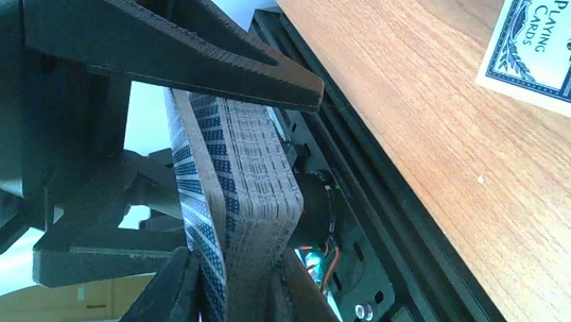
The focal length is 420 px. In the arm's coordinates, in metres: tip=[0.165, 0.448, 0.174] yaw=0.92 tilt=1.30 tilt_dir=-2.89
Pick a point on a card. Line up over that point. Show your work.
Card: at (526, 60)
Spot straight below the gripper: right of the image
Error right in the image: about -0.027 m
Error up in the image: about 0.077 m
Image right, in the arm's axes = (cos(yaw), sin(yaw)) = (cos(0.92), sin(0.92)) = (0.606, 0.796)
Image up, in the arm's axes = (-sin(yaw), cos(yaw)) = (-0.796, 0.606)
Move = error right * image right + error up * image up = -0.027 * (0.606, 0.796) + 0.077 * (-0.796, 0.606) = (-0.078, 0.025) m
Target = tip + move = (0.165, 0.448) + (-0.078, 0.025) = (0.087, 0.473) m
Distance to move = sqrt((-0.078)^2 + 0.025^2) = 0.082 m
Already lined up (within 0.02 m)? 0.082 >= 0.02, so no
